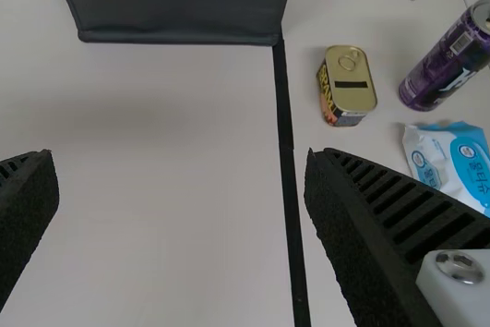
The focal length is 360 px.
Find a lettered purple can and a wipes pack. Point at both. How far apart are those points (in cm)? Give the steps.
Lettered purple can: pixel (472, 43), depth ≈ 38.0 cm
Wipes pack: pixel (449, 159), depth ≈ 41.2 cm
Gap in the image plane ≈ 12.4 cm
Depth gap = 41.2 − 38.0 = 3.2 cm
Total distance = √(gap in the image plane² + depth gap²) = √(12.4² + 3.2²) = 12.8 cm
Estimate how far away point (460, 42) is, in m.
0.39
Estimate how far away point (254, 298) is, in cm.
39.7
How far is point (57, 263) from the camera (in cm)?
40.9
